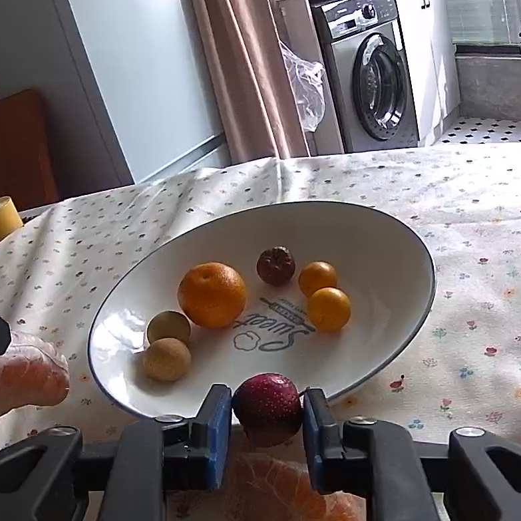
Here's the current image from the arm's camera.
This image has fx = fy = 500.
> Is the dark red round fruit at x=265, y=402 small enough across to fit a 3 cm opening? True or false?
True
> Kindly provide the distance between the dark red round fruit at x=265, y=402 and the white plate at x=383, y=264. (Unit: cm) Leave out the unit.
19.5
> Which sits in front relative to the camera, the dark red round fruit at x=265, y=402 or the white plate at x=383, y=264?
dark red round fruit
